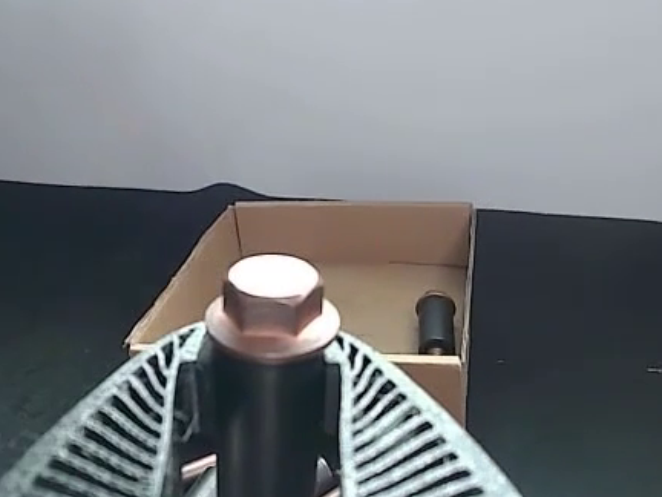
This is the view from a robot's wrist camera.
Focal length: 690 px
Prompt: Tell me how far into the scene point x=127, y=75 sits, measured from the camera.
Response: 54.9 centimeters

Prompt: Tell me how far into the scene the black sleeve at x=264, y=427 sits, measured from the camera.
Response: 12.2 centimeters

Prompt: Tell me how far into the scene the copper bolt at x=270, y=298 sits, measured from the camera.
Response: 11.7 centimeters

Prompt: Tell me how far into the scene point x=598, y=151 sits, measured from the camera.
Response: 45.9 centimeters

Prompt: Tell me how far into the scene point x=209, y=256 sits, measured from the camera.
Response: 41.6 centimeters

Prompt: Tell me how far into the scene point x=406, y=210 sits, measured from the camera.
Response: 42.6 centimeters

